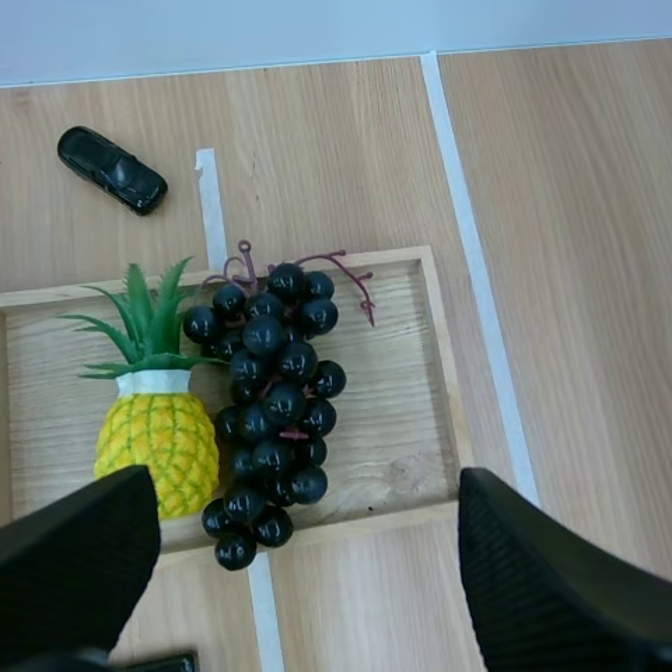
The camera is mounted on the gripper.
> Seen from the camera, does reaching the grapes located at (x=266, y=406) from its right put the hand between the car and the grapes located at (x=266, y=406)? Answer in JSON.
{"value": "no"}
> In a left-right flipped copy of this picture, which side would the car be on relative to the grapes located at (x=266, y=406), left or right? Answer in JSON.
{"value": "right"}
> If a horizontal line sweeps up the photo from its bottom edge, which would it touch first, the grapes located at (x=266, y=406) or the car? Answer in JSON.
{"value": "the grapes"}
